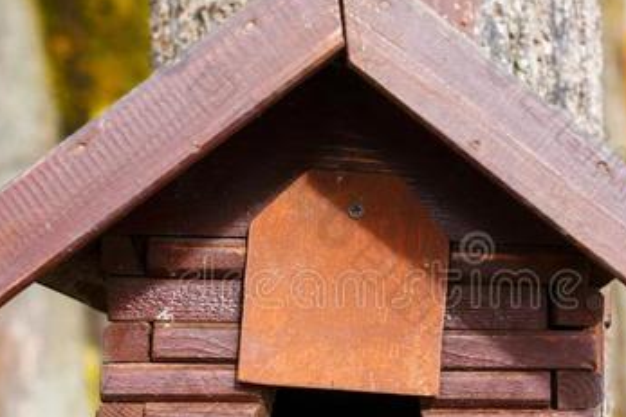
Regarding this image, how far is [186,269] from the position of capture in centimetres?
182

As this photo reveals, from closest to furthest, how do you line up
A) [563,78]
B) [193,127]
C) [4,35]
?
[193,127] < [563,78] < [4,35]

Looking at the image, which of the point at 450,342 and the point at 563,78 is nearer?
the point at 450,342

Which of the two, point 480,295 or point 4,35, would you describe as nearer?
point 480,295

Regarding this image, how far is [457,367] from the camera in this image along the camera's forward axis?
1806 mm

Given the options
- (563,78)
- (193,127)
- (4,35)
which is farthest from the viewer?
(4,35)

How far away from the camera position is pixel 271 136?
1.85 meters

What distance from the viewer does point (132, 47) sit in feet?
38.7

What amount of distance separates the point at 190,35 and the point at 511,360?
39.0 inches

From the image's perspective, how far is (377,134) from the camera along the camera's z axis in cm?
185

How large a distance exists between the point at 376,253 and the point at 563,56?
0.75 m

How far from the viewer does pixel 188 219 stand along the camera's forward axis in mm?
1826

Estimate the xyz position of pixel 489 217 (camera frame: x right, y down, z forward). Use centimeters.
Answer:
(27, 1, 181)

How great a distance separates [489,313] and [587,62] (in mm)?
827

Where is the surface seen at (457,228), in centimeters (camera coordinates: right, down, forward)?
(22, 3, 181)

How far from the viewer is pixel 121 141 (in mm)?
1721

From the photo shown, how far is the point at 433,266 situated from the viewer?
1.81 meters

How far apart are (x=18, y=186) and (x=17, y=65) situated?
5859 mm

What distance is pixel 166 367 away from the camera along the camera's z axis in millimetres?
1813

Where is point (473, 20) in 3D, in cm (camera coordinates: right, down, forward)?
(28, -33, 211)

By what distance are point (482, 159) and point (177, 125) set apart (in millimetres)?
427

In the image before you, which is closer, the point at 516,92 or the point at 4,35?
the point at 516,92

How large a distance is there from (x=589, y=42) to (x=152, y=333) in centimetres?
114
